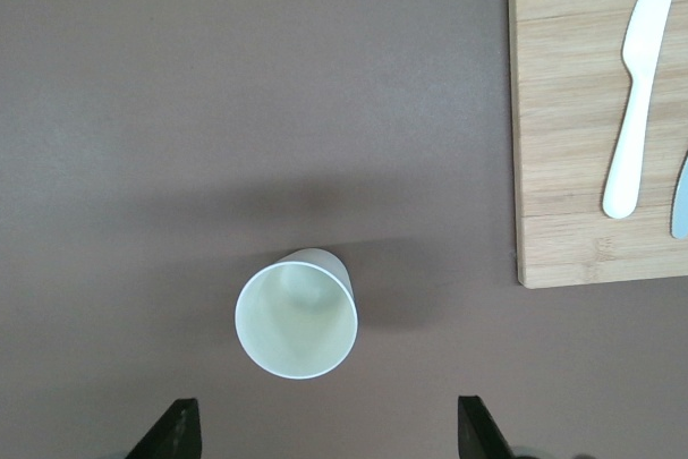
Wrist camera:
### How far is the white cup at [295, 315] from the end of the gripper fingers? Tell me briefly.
Straight-line range from the fingertips to the white cup at [295, 315]: 17.6 centimetres.

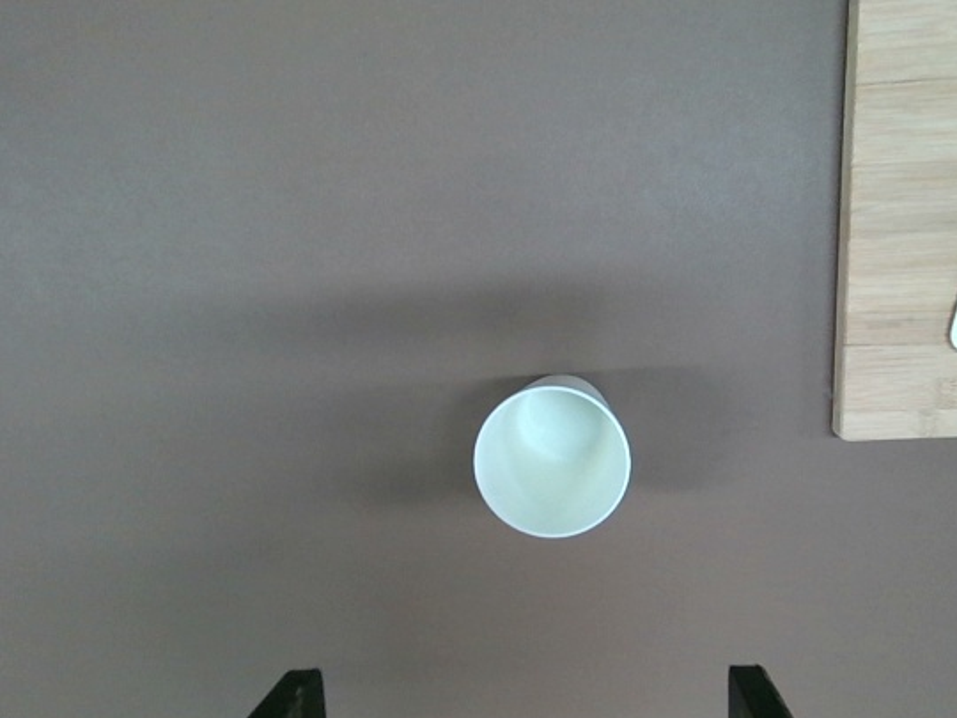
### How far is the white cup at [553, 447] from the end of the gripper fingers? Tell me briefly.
Straight-line range from the fingertips to the white cup at [553, 447]: 25.1 centimetres.

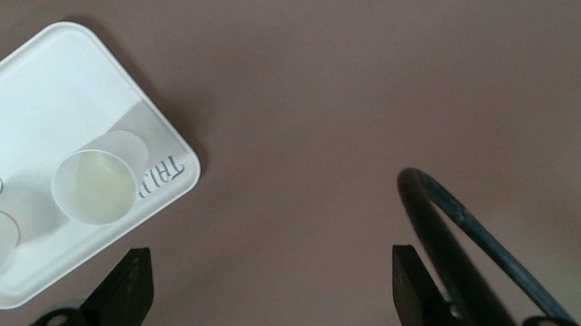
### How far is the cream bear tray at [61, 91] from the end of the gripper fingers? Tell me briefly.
Straight-line range from the fingertips to the cream bear tray at [61, 91]: 35.3 centimetres.

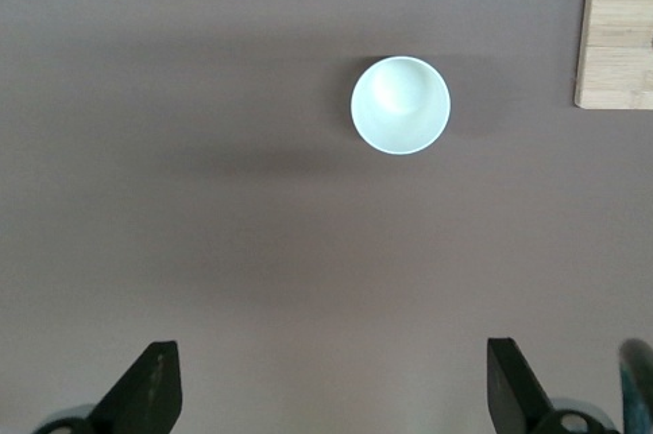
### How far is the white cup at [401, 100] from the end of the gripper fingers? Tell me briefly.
Straight-line range from the fingertips to the white cup at [401, 100]: 33.0 centimetres.

